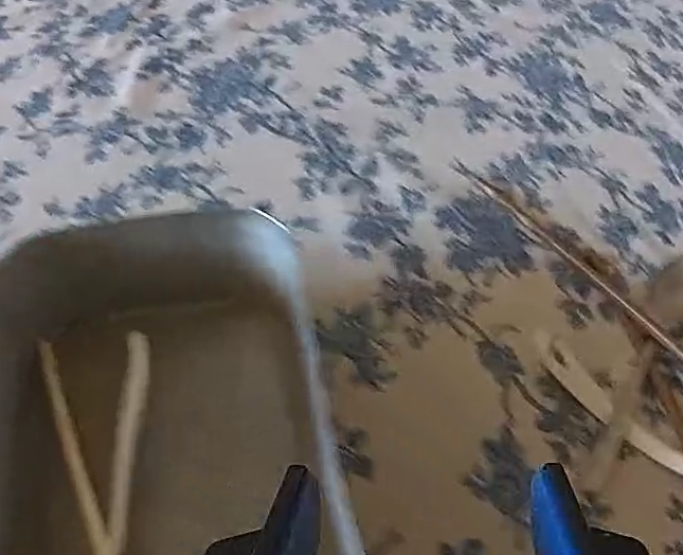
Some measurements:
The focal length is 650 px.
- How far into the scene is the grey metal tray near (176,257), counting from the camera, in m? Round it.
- Somewhere near 0.27 m.
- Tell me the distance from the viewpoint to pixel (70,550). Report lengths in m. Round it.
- Close to 0.21 m.
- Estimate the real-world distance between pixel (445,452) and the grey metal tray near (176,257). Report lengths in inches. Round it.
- They're about 5 in apart.
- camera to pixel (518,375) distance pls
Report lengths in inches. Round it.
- Around 11 in.
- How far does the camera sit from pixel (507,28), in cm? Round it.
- Roughly 52 cm.
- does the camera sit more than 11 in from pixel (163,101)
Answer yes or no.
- Yes.
